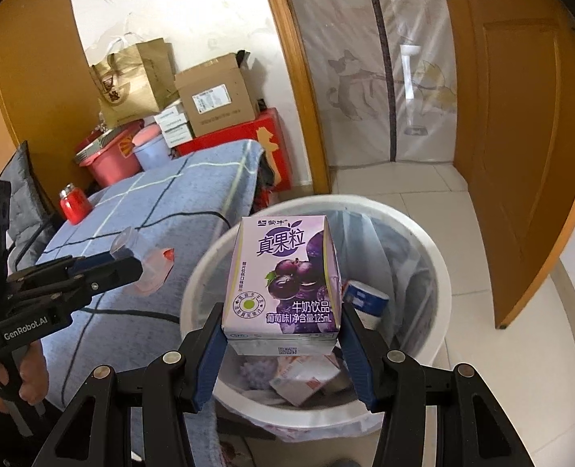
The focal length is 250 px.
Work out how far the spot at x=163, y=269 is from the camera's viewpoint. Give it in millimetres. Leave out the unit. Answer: 168
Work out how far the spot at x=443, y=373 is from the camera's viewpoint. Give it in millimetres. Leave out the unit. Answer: 64
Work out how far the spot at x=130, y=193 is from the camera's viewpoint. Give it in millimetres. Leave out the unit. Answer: 496
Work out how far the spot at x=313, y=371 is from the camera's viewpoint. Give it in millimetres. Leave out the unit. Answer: 176
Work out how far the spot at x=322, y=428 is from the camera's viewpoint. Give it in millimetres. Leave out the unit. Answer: 120
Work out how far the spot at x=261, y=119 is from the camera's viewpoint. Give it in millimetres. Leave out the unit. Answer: 814
